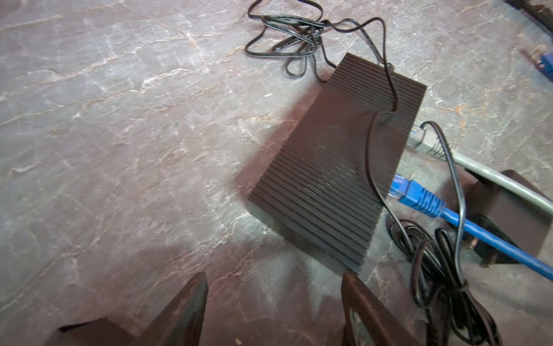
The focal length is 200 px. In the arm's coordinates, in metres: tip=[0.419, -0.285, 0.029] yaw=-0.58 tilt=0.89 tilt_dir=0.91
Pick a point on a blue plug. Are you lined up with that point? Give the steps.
Blue plug: at (415, 198)
Going straight down, the gripper lands at: (268, 280)
Gap right in the picture ≈ 0.087 m
Gap up in the picture ≈ 0.043 m
Picture right, in the arm's axes = (cos(yaw), sin(yaw)) = (cos(-0.58), sin(-0.58)) = (0.836, -0.548)
Picture up, in the arm's axes = (-sin(yaw), cos(yaw)) = (0.548, 0.836)
Move = gap right × picture right + gap up × picture up = 0.087 × (0.836, -0.548) + 0.043 × (0.548, 0.836) = (0.096, -0.012) m
New position = tip + move = (0.419, -0.285) + (0.096, -0.012) = (0.515, -0.297) m
Length of the move = √(0.096² + (-0.012)²) = 0.097 m
Lined up (within 0.02 m)? 0.097 ≥ 0.02, so no
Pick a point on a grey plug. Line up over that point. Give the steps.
Grey plug: at (419, 137)
Going straight down, the gripper lands at: (268, 280)
Gap right in the picture ≈ 0.105 m
Gap up in the picture ≈ 0.086 m
Picture right, in the arm's axes = (cos(yaw), sin(yaw)) = (cos(-0.58), sin(-0.58)) = (0.836, -0.548)
Picture up, in the arm's axes = (-sin(yaw), cos(yaw)) = (0.548, 0.836)
Move = gap right × picture right + gap up × picture up = 0.105 × (0.836, -0.548) + 0.086 × (0.548, 0.836) = (0.135, 0.014) m
New position = tip + move = (0.419, -0.285) + (0.135, 0.014) = (0.554, -0.271) m
Length of the move = √(0.135² + 0.014²) = 0.136 m
Lined up to begin with (within 0.02 m)? 0.136 ≥ 0.02, so no
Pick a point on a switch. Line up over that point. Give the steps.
Switch: at (334, 167)
Going straight down, the gripper lands at: (268, 280)
Gap right in the picture ≈ 0.037 m
Gap up in the picture ≈ 0.057 m
Picture right, in the arm's axes = (cos(yaw), sin(yaw)) = (cos(-0.58), sin(-0.58)) = (0.836, -0.548)
Picture up, in the arm's axes = (-sin(yaw), cos(yaw)) = (0.548, 0.836)
Move = gap right × picture right + gap up × picture up = 0.037 × (0.836, -0.548) + 0.057 × (0.548, 0.836) = (0.062, 0.027) m
New position = tip + move = (0.419, -0.285) + (0.062, 0.027) = (0.481, -0.258) m
Length of the move = √(0.062² + 0.027²) = 0.068 m
Lined up to begin with (within 0.02 m)? 0.068 ≥ 0.02, so no
